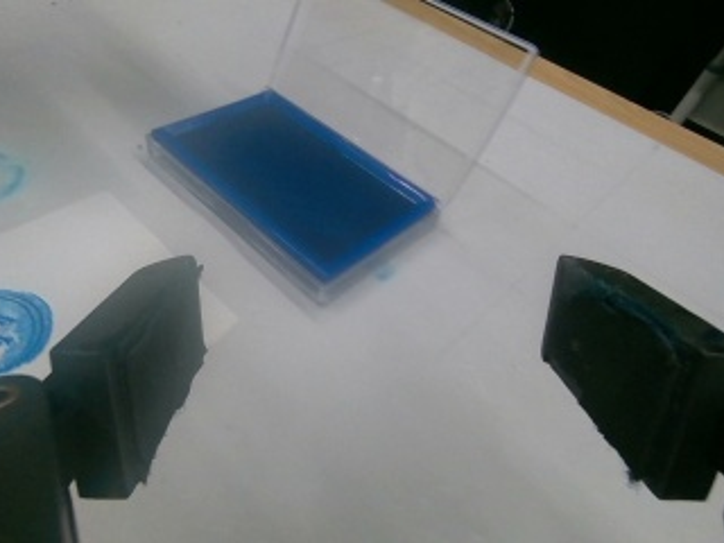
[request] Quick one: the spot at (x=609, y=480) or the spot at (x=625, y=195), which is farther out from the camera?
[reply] The spot at (x=625, y=195).
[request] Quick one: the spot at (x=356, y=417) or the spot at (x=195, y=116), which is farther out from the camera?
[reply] The spot at (x=195, y=116).
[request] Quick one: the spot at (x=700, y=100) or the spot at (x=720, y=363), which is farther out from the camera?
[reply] The spot at (x=700, y=100).
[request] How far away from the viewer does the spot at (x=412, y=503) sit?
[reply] 16.8 centimeters.
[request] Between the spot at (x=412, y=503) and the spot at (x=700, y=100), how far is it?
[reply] 166.4 centimeters.
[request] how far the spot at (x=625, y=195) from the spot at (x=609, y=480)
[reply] 19.9 centimeters.
